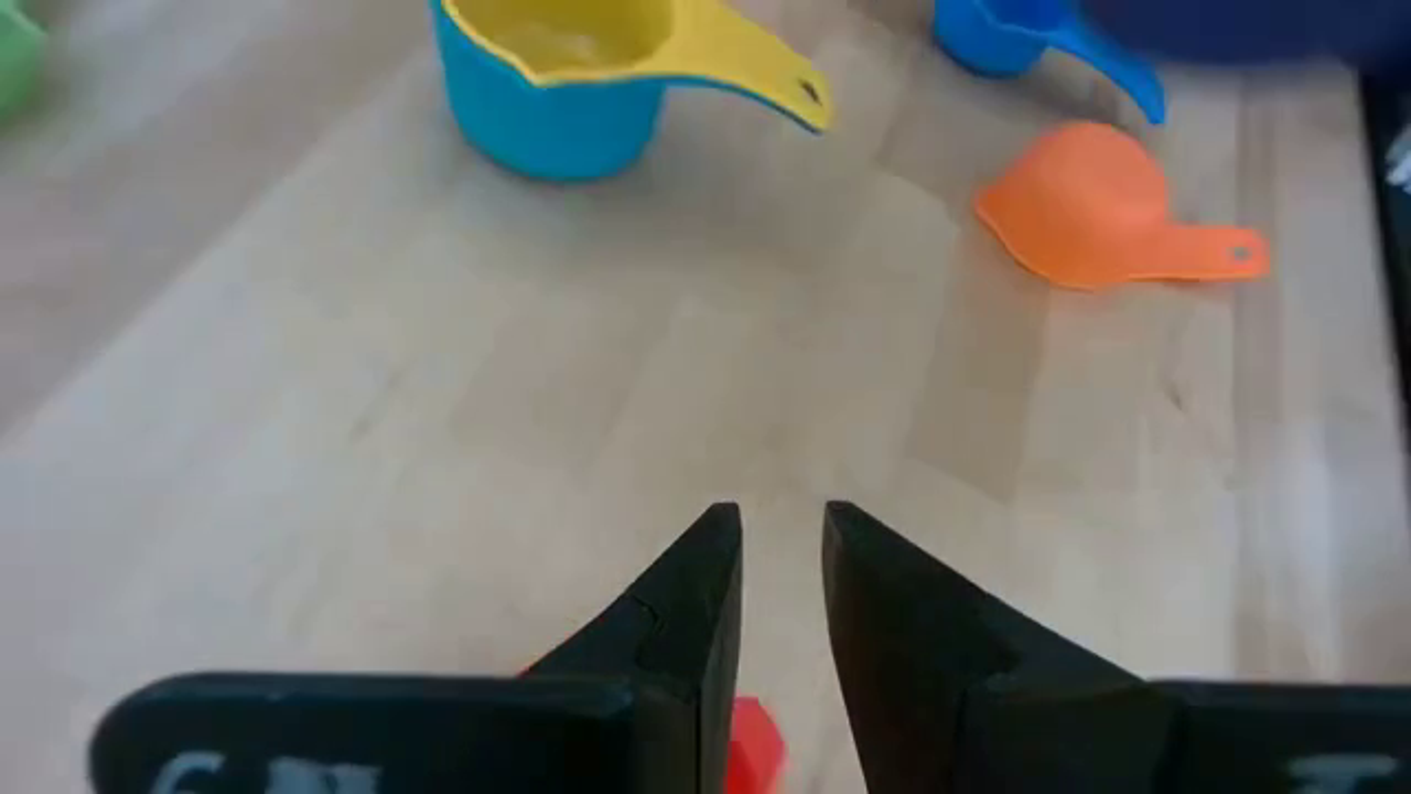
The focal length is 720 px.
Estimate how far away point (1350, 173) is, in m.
0.43
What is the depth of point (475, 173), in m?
0.26
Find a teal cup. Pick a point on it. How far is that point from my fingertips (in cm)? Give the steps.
Where the fingertips would meet: at (777, 530), depth ≈ 11.0 cm
Teal cup: at (541, 111), depth ≈ 23.8 cm
Ahead = object depth - fingertip depth = 23.8 - 11.0 = 12.8 cm
Right of the fingertips ≈ -6.7 cm
Down from the fingertips ≈ -11.7 cm
Distance = sqrt(ahead^2 + right^2 + down^2) = sqrt(12.8^2 + (-6.7)^2 + (-11.7)^2) = 18.6 cm
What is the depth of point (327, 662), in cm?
18.3
